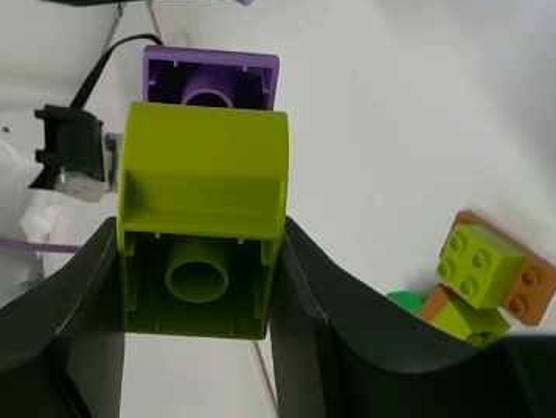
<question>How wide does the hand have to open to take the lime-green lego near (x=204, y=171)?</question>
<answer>3.1 cm</answer>
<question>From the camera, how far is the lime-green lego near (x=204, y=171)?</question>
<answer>11.5 cm</answer>
